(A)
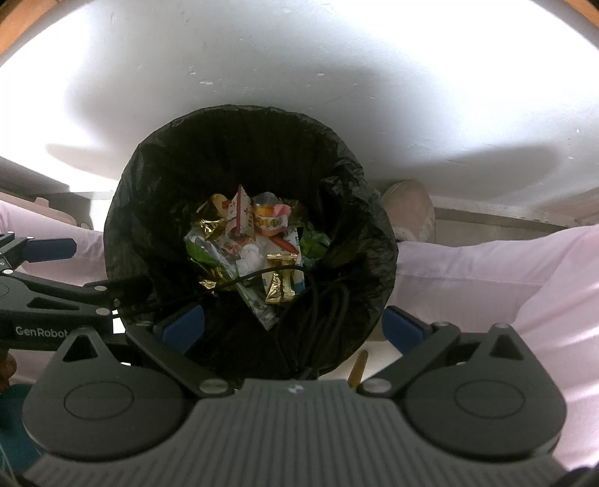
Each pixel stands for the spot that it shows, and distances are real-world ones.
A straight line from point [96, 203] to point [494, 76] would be 89.1 cm long.
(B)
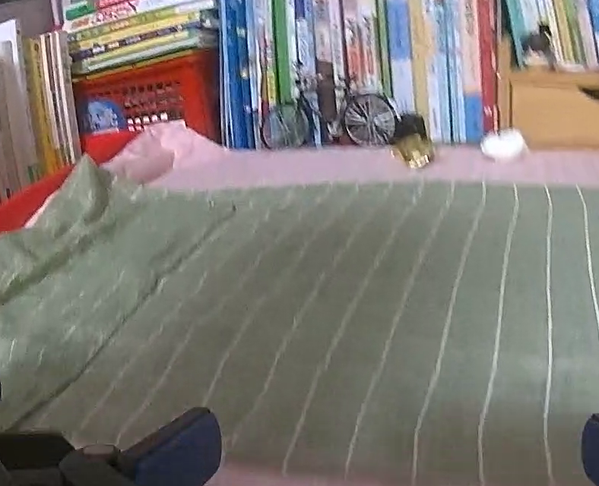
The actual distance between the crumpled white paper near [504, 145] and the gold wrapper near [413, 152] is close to 9.8 cm.
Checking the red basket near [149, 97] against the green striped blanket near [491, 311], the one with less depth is the green striped blanket.
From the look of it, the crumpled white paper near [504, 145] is 55.9 cm from the camera.
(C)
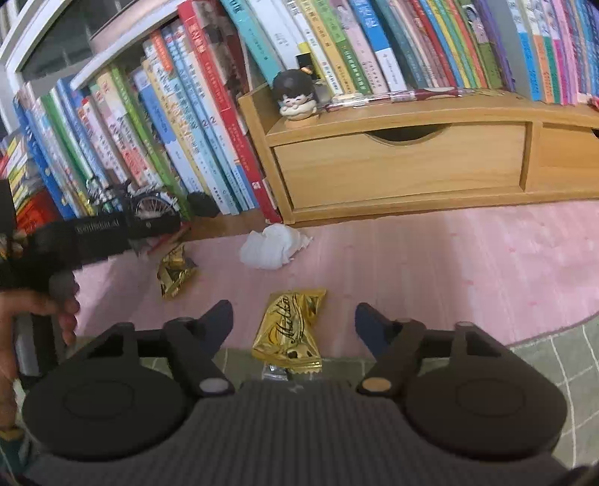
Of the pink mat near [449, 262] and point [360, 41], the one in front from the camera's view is the pink mat near [449, 262].
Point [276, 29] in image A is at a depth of 16.0 cm.
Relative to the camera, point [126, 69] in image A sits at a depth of 19.0 cm.
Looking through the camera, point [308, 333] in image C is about 14.7 cm away.
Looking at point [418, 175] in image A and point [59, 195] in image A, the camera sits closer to point [418, 175] in image A.
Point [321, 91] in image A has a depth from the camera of 23.3 cm.
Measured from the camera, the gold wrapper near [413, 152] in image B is 58.6 cm away.
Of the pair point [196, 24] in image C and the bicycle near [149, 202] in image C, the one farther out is the bicycle near [149, 202] in image C.
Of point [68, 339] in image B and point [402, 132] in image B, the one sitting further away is point [402, 132] in image B.
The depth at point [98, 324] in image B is 36.8 cm.
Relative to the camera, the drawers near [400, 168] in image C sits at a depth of 21.6 cm.
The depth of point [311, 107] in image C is 20.7 cm.
